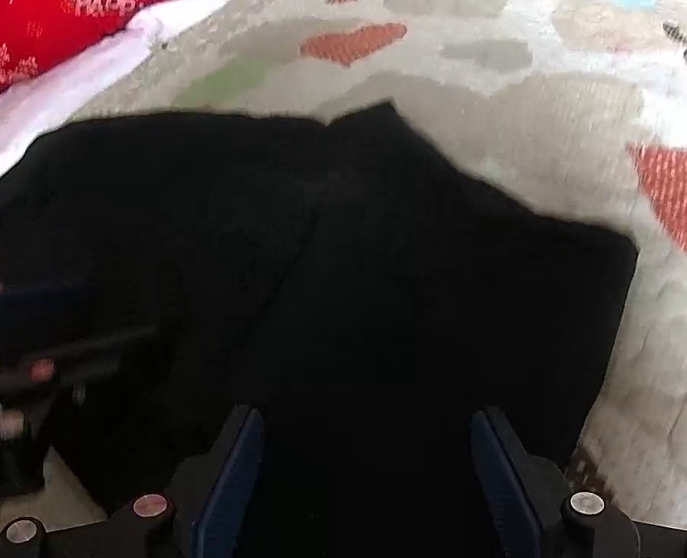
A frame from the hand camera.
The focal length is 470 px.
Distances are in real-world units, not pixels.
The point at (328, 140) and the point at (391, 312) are 10.8 cm apart.
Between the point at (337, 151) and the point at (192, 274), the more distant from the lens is the point at (337, 151).
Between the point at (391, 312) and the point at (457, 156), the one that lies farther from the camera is the point at (457, 156).
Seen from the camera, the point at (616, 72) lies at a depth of 25.0 cm.
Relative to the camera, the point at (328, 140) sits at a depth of 22.3 cm.
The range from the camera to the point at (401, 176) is 19.0 cm.
